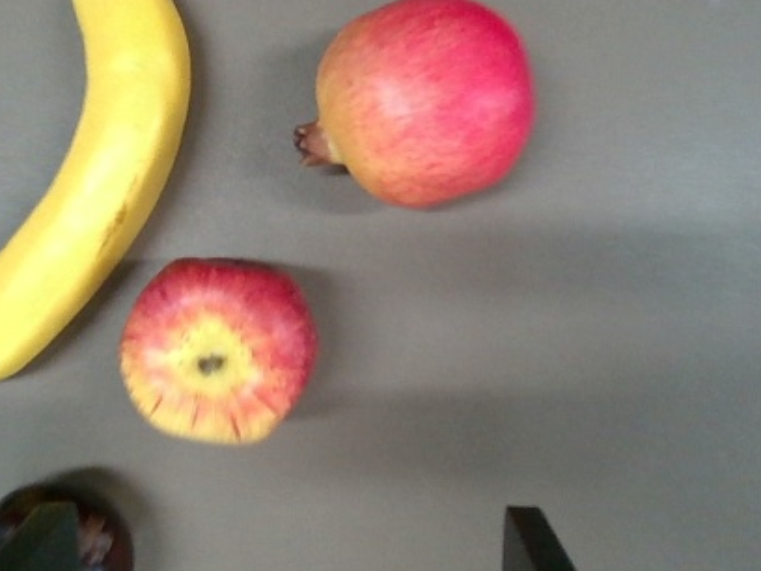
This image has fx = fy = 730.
(1) To make space for a caption beside the banana, away from the pinkish-red round fruit located at <424, 88>, should the image be padded on the right or left edge?
a: left
b: right
Solution: a
(2) Which direction, left or right in the image, do you nudge the banana to move it farther from the pinkish-red round fruit located at <424, 88>?
a: right
b: left
Solution: b
(3) With pixel rows counted downward from the top edge, which has the larger row number, the pinkish-red round fruit located at <424, 88> or the banana?
a: the pinkish-red round fruit
b: the banana
Solution: b
